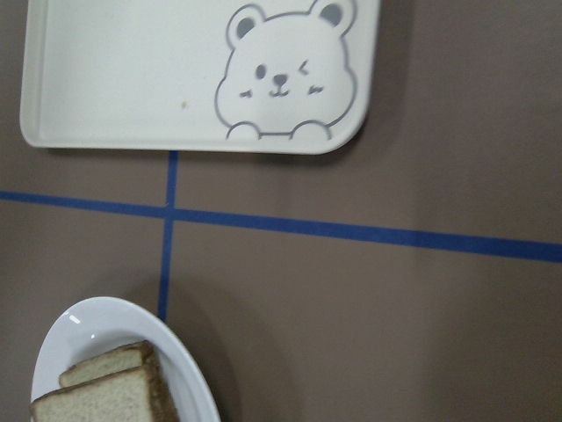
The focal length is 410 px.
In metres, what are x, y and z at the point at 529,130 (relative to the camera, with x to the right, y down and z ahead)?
(0.139, -0.045, 0.229)

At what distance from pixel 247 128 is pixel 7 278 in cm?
35.1

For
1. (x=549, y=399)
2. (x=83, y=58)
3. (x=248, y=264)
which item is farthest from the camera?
(x=83, y=58)

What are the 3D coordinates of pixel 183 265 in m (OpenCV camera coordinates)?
(-0.083, 0.047, 0.342)

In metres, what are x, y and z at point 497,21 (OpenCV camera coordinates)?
(0.126, -0.110, 0.237)

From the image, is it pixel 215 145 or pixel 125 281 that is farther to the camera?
pixel 125 281

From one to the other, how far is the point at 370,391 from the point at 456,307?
80 millimetres

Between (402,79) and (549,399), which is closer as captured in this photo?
(549,399)

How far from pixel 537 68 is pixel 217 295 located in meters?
0.264

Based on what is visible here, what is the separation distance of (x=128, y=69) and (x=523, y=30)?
31.8 cm

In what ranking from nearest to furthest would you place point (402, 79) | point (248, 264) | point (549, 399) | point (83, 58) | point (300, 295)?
point (549, 399), point (402, 79), point (300, 295), point (248, 264), point (83, 58)

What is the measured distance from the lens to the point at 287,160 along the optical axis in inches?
11.79

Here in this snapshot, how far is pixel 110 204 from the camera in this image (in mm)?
385

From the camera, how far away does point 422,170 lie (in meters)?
0.255

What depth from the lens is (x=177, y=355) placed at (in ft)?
0.973

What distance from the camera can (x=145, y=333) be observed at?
1.050 ft

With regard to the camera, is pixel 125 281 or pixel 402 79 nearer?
pixel 402 79

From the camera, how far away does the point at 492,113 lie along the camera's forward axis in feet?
0.780

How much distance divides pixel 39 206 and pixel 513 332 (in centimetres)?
44.9

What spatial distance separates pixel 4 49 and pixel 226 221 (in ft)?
1.232

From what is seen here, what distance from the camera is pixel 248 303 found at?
1.022ft

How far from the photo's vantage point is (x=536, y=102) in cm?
22.7

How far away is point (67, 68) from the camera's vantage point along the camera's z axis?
1.376 ft
